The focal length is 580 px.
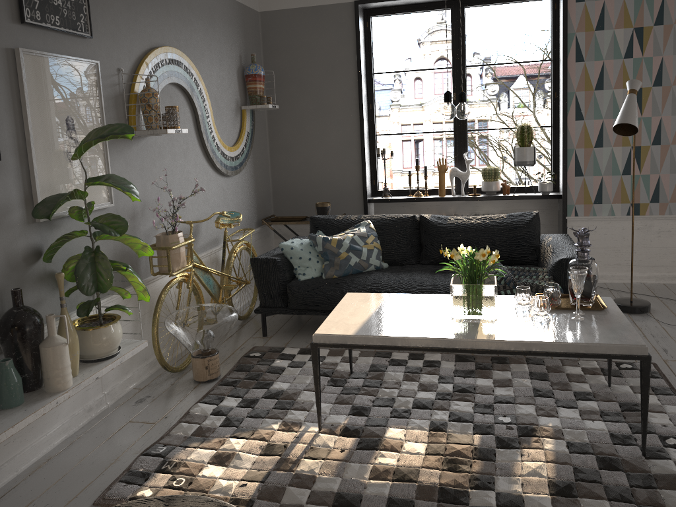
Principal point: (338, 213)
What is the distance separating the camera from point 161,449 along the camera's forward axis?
8.89 ft

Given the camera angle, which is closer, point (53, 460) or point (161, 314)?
point (53, 460)

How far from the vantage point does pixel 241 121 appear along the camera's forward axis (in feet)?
16.9

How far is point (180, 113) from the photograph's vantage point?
13.5 feet

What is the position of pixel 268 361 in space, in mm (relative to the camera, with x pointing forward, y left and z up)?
(3710, 442, -939)

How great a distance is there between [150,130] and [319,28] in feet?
8.40

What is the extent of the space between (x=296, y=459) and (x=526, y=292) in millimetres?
1403

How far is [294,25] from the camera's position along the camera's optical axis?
5534 mm

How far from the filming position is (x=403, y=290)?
12.9 feet

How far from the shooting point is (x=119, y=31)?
344 cm

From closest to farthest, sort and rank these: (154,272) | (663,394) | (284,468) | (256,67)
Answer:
(284,468) < (663,394) < (154,272) < (256,67)

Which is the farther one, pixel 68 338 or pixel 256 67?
pixel 256 67

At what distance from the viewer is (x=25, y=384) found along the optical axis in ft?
8.25

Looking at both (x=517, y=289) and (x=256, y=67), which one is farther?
(x=256, y=67)

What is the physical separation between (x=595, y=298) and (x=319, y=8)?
372cm

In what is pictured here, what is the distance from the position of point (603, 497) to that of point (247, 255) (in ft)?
11.8

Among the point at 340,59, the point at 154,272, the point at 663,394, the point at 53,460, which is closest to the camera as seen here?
the point at 53,460

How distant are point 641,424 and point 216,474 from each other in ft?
5.94

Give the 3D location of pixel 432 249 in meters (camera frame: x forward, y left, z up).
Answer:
(4.39, -0.71, -0.27)

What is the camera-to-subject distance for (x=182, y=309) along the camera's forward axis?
11.6ft

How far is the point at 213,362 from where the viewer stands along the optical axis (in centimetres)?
348

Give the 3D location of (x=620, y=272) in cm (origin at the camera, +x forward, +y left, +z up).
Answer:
(515, -249, -52)

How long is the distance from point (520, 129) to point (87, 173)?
3.64 meters
